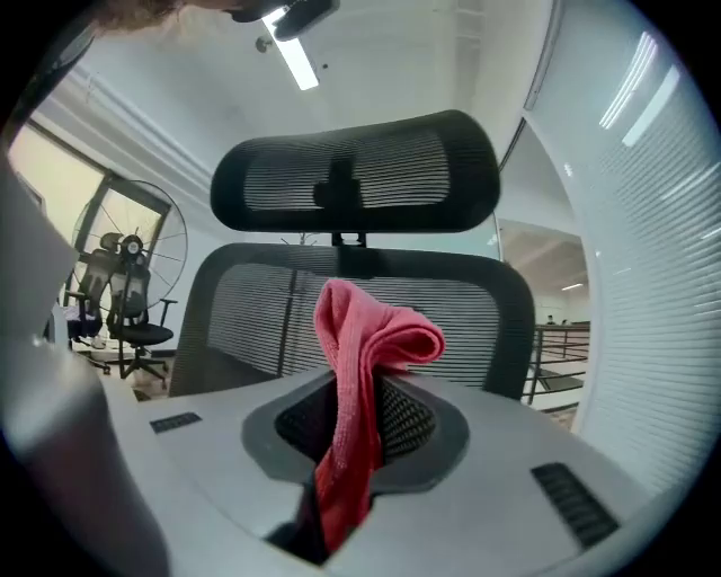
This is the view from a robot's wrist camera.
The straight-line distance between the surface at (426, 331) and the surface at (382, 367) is 34mm.
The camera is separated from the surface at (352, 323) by 90mm.
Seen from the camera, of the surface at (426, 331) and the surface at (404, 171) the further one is the surface at (404, 171).
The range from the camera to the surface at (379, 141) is 190mm.
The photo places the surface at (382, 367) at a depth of 94mm.
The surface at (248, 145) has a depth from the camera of 185mm.
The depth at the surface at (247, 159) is 189mm.
